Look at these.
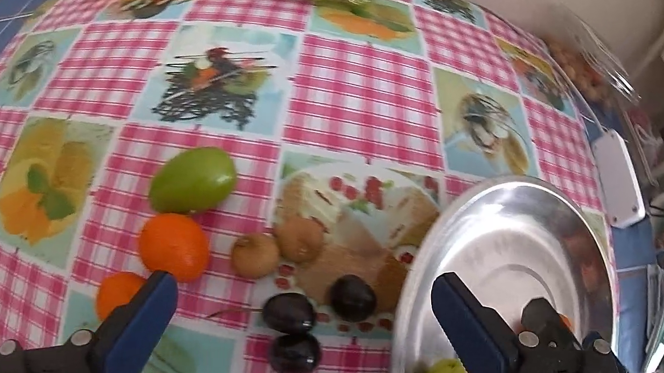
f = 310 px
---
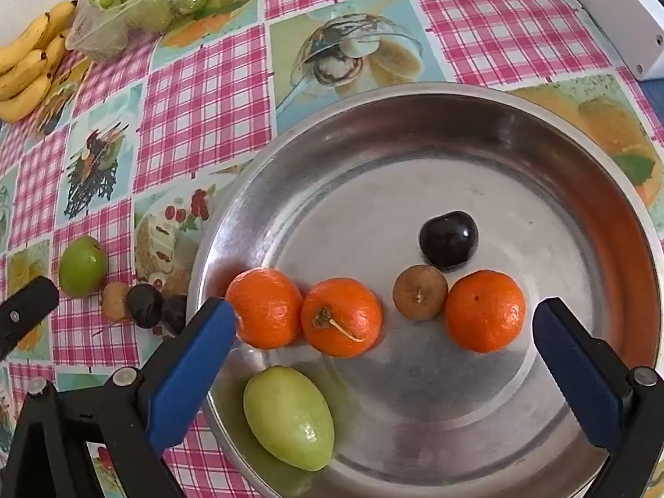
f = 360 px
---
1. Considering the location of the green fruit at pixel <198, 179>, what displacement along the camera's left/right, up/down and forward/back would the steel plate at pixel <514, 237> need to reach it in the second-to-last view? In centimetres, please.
22.4 cm to the left, 4.5 cm up, 3.7 cm back
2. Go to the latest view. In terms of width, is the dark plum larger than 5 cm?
no
